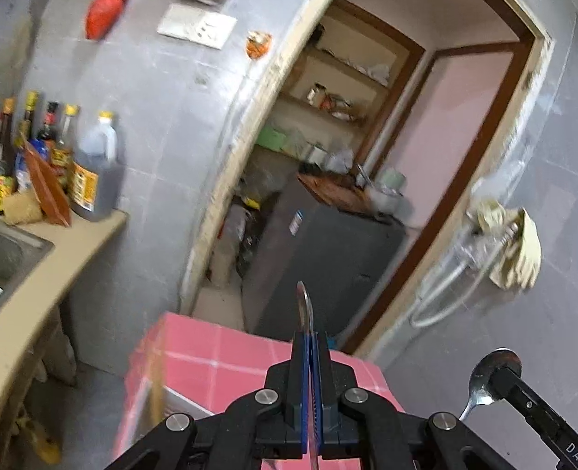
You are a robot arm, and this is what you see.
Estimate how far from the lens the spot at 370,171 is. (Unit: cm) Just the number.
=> 186
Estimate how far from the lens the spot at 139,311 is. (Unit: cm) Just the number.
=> 81
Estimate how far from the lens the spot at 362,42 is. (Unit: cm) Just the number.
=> 167
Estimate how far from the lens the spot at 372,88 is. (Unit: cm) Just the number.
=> 183
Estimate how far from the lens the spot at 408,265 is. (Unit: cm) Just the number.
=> 97
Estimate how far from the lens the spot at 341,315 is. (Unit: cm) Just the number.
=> 140
